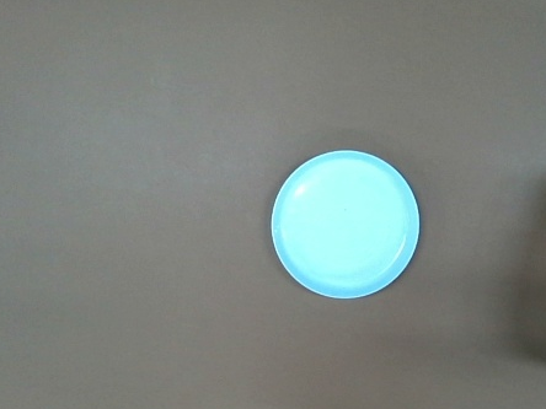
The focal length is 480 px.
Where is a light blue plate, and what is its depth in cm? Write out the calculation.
Position in the image: (346, 211)
Endpoints: (272, 224), (418, 224)
Span in pixels = 418 − 272 = 146 px
Real span ≈ 18.4 cm
Distance from the camera = focal length × real span / span in pixels = 480 × 18.4 / 146 = 60.5 cm
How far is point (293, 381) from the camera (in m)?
0.65
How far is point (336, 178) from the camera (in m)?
0.60
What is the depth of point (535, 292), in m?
0.62
